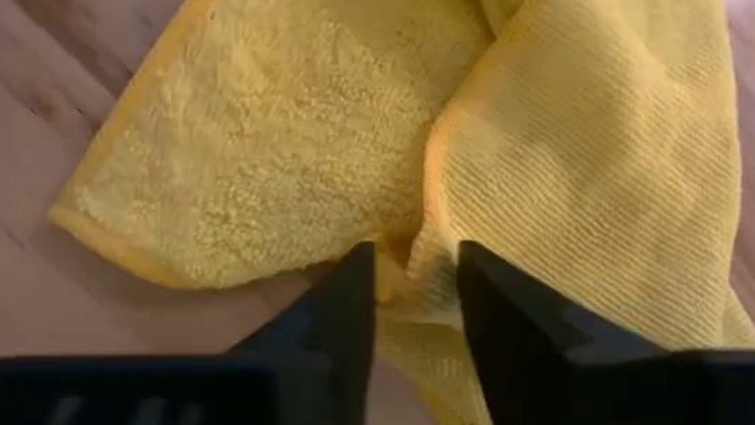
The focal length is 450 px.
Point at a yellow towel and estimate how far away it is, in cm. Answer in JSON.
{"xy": [419, 89], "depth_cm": 13.5}
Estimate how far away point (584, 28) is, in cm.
12.9
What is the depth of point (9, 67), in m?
0.13
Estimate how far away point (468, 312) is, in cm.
9.4
